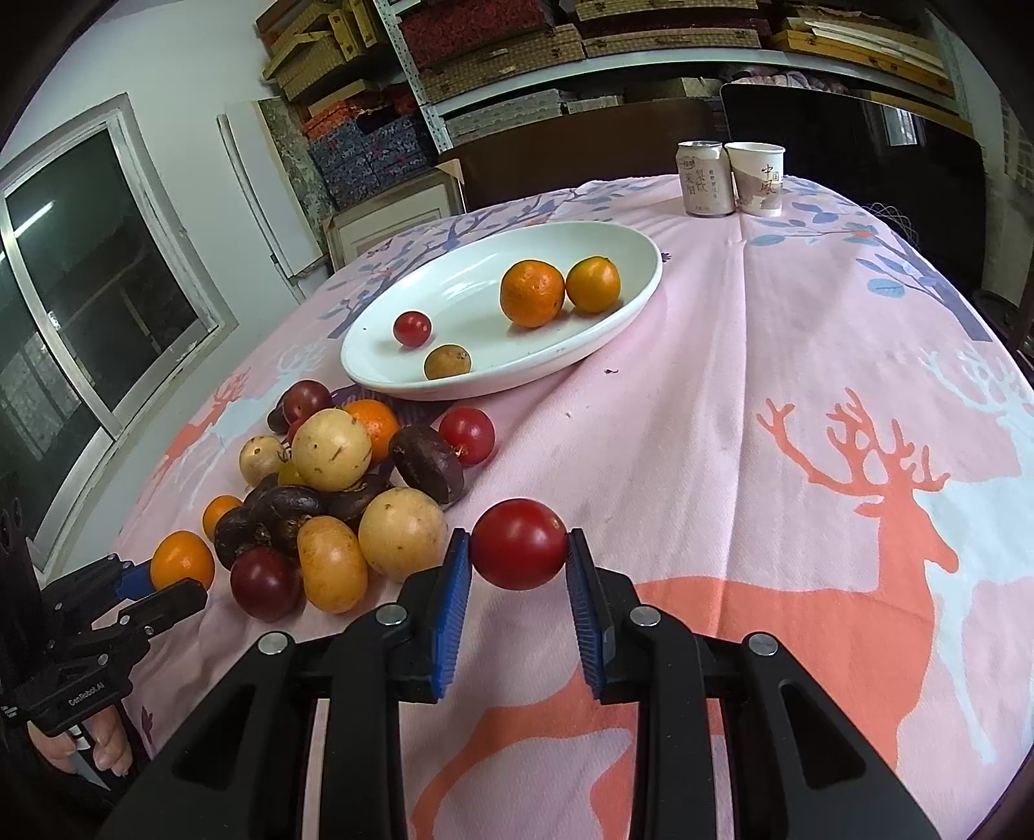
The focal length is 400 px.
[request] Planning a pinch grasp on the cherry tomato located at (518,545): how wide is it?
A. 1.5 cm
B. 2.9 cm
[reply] B.
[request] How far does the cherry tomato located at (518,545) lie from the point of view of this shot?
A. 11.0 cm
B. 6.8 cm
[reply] A.
